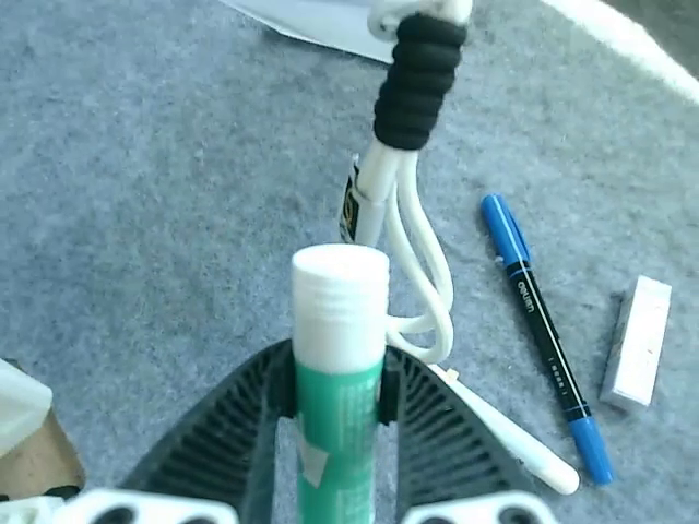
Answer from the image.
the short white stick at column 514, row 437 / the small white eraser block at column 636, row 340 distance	6.9 centimetres
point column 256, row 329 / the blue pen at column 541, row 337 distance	13.1 centimetres
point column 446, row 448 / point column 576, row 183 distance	21.8 centimetres
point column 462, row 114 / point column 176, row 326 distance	19.6 centimetres
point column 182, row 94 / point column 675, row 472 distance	31.6 centimetres
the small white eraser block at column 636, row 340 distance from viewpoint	21.3 centimetres
